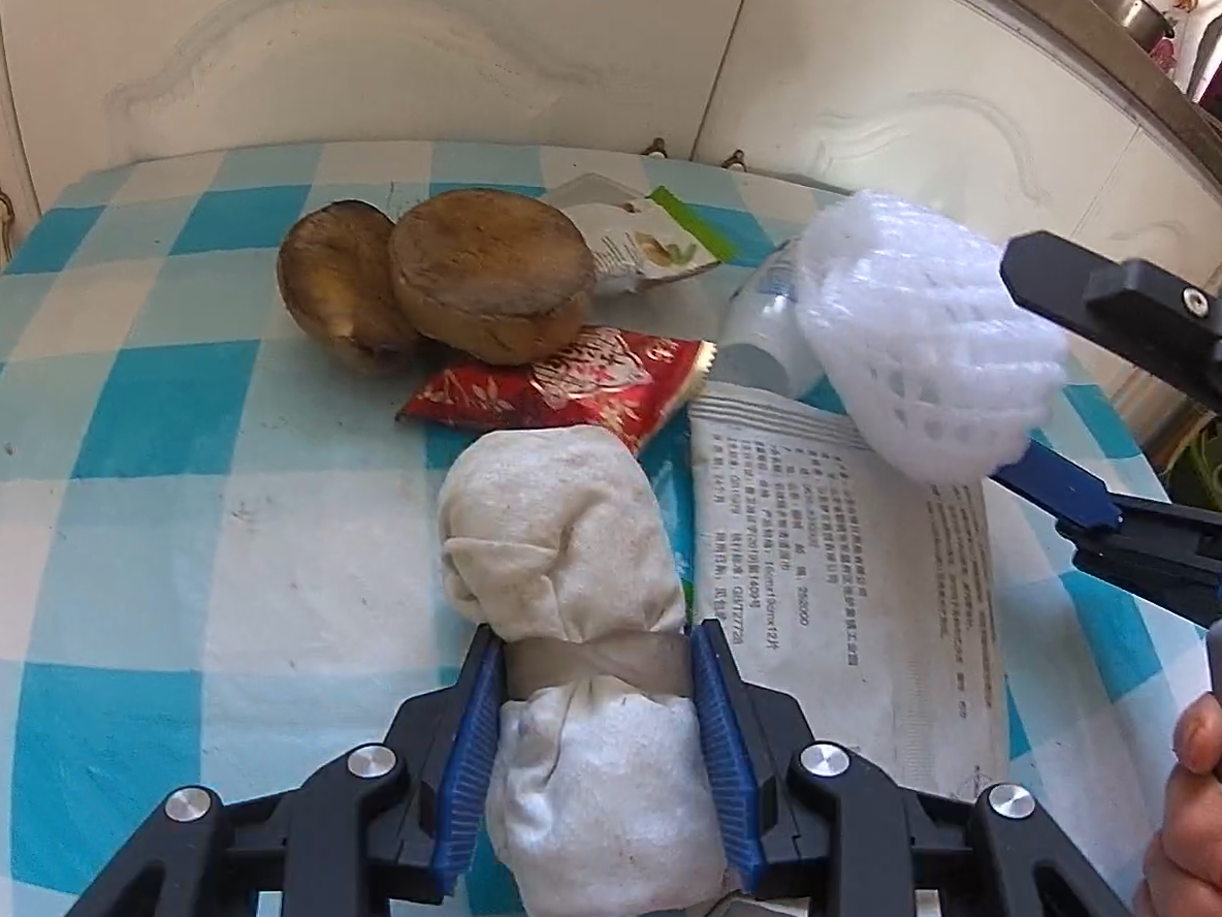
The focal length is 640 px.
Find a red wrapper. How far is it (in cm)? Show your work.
Pixel: (567, 389)
Endpoints: (445, 368), (688, 396)
Size in the image = √((688 - 445)² + (396 - 368)²) = 245 px
True size ≈ 6.5 cm
Depth = focal length × true size / size in the image = 640 × 6.5 / 245 = 17.0 cm
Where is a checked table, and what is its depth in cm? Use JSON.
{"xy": [92, 448], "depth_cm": 14.6}
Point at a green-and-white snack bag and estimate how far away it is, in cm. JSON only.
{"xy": [650, 235], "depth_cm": 21.9}
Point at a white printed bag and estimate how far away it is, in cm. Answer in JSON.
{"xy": [846, 591], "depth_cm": 14.2}
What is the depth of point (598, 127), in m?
0.315
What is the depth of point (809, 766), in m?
0.075
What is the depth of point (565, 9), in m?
0.252
